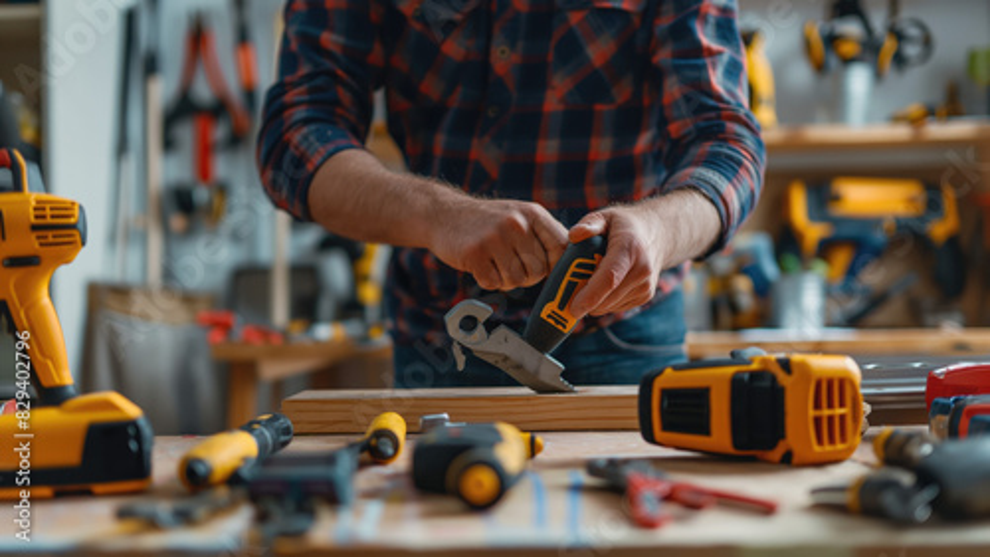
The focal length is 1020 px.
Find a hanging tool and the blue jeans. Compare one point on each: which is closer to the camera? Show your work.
Hanging tool: at (123, 147), depth ≈ 244.1 cm
Blue jeans: at (573, 353), depth ≈ 119.8 cm
Comparison: 119.8 < 244.1
Answer: blue jeans
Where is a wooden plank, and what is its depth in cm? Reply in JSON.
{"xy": [468, 409], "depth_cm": 97.4}
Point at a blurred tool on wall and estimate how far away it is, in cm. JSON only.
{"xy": [202, 131], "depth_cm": 255.7}
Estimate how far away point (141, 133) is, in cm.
258.9
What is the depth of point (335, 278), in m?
2.544
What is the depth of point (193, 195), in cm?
253.5
